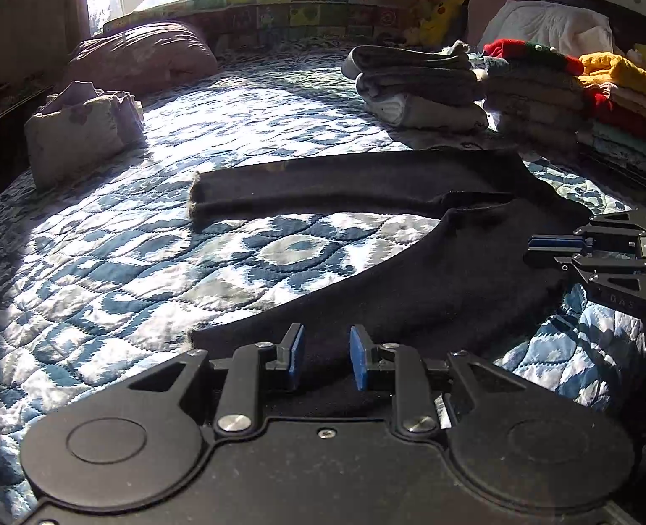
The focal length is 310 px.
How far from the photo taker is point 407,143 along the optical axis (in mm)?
447

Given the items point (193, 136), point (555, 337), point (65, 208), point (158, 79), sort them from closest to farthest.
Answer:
point (555, 337)
point (65, 208)
point (193, 136)
point (158, 79)

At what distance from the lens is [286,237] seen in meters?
0.282

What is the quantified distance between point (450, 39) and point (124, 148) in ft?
5.557

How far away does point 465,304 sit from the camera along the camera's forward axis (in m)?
0.222

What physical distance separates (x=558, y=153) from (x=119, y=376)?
75.7 cm

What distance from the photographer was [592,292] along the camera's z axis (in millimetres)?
153

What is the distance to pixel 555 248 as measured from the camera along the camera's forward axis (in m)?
0.191

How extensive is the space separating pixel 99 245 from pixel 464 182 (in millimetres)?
437

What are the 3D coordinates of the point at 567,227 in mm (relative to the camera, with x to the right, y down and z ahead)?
(282, -40, 278)

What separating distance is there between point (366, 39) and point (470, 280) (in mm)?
1882

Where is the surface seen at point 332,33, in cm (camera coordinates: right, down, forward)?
(4.7, -133.6, 147.1)

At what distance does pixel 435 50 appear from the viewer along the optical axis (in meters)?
1.401

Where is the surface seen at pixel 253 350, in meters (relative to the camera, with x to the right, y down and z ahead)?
(-0.023, 0.029, 0.097)

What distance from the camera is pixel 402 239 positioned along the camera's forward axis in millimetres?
282

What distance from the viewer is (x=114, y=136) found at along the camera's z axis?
0.476 m

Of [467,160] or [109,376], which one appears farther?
[467,160]

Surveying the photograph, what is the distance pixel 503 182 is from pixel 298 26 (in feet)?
5.411

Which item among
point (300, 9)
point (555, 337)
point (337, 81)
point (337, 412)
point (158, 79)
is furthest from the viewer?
point (300, 9)

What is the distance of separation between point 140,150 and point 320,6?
149.9cm

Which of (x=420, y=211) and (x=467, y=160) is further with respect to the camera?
(x=467, y=160)

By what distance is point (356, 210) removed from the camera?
312 mm

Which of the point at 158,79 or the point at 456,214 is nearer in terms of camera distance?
the point at 456,214
